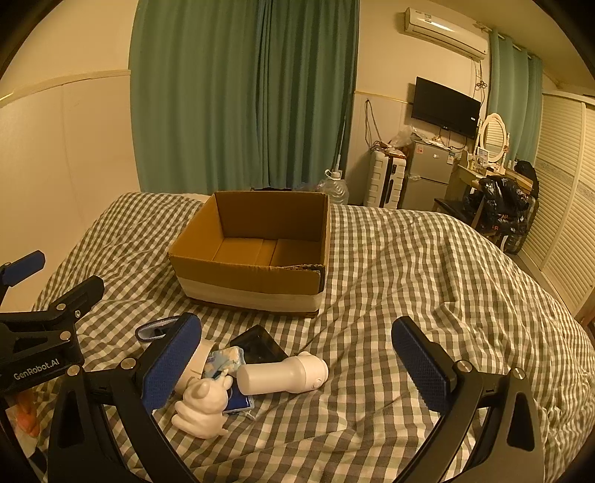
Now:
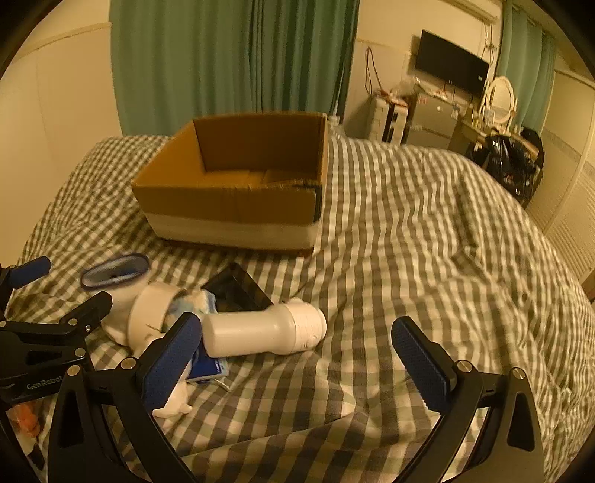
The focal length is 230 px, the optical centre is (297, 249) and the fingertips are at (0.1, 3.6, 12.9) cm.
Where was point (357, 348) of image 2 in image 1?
[350, 386]
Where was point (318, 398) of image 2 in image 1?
[321, 421]
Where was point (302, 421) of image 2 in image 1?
[309, 436]
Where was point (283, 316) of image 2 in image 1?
[296, 365]
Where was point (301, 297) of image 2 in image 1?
[309, 350]
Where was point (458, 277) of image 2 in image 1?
[436, 329]
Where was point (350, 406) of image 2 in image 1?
[343, 426]
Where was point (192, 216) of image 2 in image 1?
[221, 284]
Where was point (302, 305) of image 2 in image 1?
[310, 357]
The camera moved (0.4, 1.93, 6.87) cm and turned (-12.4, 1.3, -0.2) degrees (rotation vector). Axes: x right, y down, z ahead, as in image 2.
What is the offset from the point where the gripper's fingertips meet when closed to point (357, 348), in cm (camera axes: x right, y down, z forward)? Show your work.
In image 1: (350, 386)
Lens distortion: too large to triangulate
Depth ~ 15.4 cm
Right of the camera ~ 4.4 cm
Down from the camera ~ 7.3 cm
Offset = (right, down, depth) - fingertips = (4.4, 7.3, 15.4) - (0.1, 3.6, 12.9) = (4.3, 3.7, 2.5) cm
Between the fingers? no
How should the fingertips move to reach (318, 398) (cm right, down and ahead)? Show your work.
In image 1: (321, 421)
Lens distortion: too large to triangulate
Depth ~ 12.4 cm
Right of the camera ~ 1.4 cm
Down from the camera ~ 9.5 cm
Offset = (right, down, depth) - fingertips = (1.4, 9.5, 12.4) - (0.1, 3.6, 12.9) = (1.3, 5.9, -0.5) cm
Between the fingers? no
